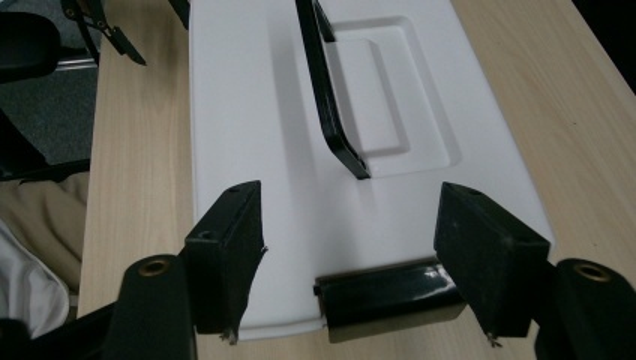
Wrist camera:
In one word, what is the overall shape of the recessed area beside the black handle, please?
Rectangular

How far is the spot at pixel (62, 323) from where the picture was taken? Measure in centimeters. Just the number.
34.9

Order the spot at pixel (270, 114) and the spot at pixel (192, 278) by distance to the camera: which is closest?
spot at pixel (192, 278)

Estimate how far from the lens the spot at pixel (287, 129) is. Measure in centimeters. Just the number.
18.2

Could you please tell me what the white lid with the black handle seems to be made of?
Smooth plastic

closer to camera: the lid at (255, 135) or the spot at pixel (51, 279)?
lid at (255, 135)

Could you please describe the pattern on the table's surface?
It has a light wood-grain pattern with fine streaks.

